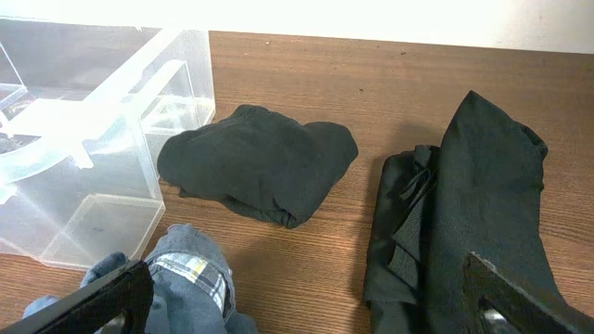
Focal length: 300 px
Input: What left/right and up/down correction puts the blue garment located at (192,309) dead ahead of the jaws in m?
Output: left: 0.047 meters / down: 0.047 meters
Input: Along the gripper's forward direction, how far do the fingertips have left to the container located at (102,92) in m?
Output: 0.114 meters
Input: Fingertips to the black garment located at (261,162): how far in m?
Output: 0.181 meters
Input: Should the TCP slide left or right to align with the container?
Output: left
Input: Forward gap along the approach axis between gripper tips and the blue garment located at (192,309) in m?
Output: 0.026 meters
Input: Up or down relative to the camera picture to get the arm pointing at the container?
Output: up
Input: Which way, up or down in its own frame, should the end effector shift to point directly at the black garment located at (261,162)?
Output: down
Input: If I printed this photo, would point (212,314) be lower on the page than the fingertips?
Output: yes
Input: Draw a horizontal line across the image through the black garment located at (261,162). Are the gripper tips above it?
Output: no
